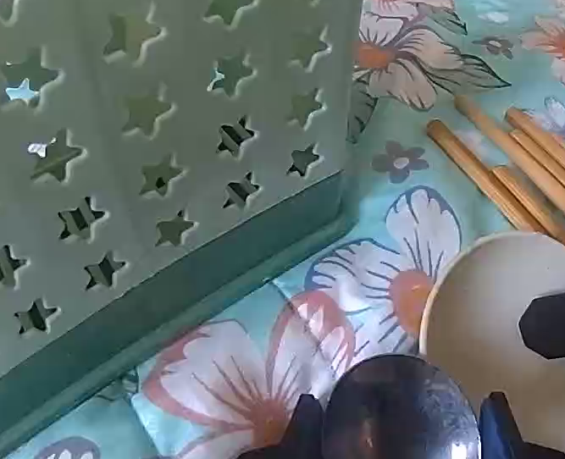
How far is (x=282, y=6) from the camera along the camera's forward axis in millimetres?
96

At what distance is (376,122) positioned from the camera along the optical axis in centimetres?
17.8

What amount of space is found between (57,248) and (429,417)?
8.9 cm

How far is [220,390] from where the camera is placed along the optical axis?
0.119 meters

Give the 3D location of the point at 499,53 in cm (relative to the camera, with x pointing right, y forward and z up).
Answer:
(9.4, 21.2, 8.2)

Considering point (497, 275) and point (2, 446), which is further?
point (497, 275)

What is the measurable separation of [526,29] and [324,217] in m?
0.170

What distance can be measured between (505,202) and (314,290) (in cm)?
7.0

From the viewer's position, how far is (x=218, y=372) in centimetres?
12.2

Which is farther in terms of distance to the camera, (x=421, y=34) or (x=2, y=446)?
(x=421, y=34)

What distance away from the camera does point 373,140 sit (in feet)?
0.567

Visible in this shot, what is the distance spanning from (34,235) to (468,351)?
0.105m

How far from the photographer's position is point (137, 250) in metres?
0.114

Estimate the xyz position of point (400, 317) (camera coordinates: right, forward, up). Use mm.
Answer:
(30, 130, -22)

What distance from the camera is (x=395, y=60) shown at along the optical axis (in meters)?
0.201

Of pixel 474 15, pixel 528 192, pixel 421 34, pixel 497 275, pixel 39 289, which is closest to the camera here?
pixel 39 289

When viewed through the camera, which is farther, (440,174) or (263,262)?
(440,174)

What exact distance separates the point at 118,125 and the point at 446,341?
92 millimetres

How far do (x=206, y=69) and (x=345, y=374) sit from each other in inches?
2.91

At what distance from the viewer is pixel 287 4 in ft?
0.315

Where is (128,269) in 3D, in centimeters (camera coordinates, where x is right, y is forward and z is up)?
(-3.6, 11.5, -0.8)

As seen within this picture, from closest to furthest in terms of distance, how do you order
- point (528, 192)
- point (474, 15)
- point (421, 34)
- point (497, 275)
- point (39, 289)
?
1. point (39, 289)
2. point (497, 275)
3. point (528, 192)
4. point (421, 34)
5. point (474, 15)

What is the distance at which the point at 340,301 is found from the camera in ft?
0.439
